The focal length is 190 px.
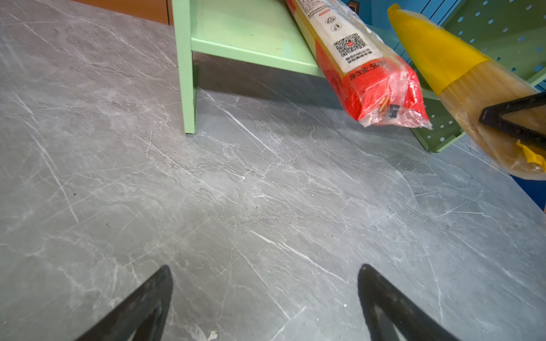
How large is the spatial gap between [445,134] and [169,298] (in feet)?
1.752

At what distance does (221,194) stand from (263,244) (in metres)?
0.074

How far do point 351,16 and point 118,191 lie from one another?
1.037 ft

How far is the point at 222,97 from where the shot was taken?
1.091ft

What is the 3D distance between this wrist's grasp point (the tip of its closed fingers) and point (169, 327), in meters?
0.125

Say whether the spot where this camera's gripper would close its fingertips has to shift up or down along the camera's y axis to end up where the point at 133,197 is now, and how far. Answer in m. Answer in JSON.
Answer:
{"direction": "up", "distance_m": 0.021}

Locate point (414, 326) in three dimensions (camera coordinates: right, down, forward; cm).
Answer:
(4.8, 4.9, 6.2)

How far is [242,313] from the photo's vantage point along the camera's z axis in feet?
0.581

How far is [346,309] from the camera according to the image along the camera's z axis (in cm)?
20.3

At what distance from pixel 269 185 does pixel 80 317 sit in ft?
0.670

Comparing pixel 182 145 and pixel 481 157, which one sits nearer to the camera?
pixel 182 145

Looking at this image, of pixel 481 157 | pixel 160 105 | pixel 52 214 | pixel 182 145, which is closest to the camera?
pixel 52 214

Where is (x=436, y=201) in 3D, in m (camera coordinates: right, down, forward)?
(0.303, 0.056, 0.339)

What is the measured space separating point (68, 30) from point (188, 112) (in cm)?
29.4

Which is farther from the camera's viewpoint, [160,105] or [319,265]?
[160,105]

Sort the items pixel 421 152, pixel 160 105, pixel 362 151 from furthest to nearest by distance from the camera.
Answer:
pixel 421 152 > pixel 362 151 > pixel 160 105

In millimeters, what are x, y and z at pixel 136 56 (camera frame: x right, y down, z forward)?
(-222, -177, 328)

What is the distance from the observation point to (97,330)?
0.058 m

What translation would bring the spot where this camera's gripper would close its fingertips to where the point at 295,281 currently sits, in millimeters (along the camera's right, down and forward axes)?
(33, 63, 110)

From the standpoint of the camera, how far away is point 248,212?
231 mm

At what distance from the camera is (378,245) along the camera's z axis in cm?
25.5

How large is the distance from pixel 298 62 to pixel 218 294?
0.754ft

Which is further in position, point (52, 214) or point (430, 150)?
point (430, 150)

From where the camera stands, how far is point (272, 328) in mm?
177

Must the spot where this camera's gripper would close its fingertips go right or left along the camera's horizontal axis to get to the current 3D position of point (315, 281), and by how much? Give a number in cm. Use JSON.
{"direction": "right", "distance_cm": 5.5}

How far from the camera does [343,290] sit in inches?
8.37

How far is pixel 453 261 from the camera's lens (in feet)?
0.904
